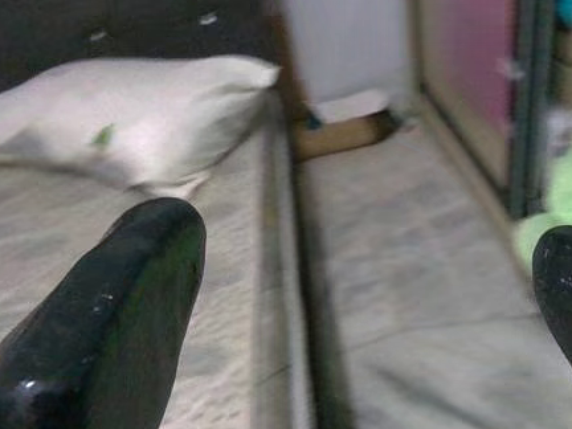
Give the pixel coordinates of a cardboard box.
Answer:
(343,133)

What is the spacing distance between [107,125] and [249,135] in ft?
0.823

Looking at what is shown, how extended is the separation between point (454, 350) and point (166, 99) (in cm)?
69.1

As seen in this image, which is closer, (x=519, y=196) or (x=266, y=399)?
(x=266, y=399)

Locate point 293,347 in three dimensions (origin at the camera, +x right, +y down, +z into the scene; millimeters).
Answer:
(11, 166, 682)

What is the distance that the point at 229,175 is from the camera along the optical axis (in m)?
0.933

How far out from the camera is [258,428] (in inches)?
21.08

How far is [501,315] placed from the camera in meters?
1.028

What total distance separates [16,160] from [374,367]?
0.801m

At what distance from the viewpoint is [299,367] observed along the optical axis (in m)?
0.667

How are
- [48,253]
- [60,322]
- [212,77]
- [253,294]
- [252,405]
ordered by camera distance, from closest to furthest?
[60,322] < [252,405] < [253,294] < [48,253] < [212,77]

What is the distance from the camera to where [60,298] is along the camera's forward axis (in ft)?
0.224

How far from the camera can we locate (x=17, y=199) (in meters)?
1.019

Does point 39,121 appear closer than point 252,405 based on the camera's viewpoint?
No

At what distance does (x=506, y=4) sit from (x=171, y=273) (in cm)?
106.0

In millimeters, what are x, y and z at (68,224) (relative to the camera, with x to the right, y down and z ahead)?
(-349, 16, 914)

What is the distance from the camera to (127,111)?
3.131 feet

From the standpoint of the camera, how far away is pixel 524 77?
3.177 ft
